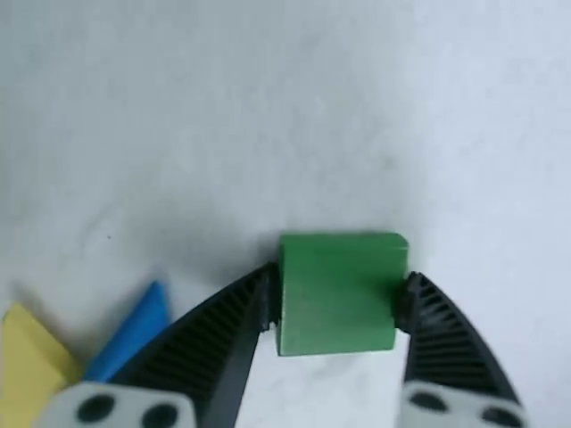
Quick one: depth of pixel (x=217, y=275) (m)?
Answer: It's about 0.12 m away.
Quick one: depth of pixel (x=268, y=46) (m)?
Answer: It's about 0.10 m away.
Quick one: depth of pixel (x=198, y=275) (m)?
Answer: It's about 0.12 m away.
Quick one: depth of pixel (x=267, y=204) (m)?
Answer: It's about 0.11 m away.
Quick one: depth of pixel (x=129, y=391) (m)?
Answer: It's about 0.07 m away.
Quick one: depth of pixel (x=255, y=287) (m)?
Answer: It's about 0.11 m away.
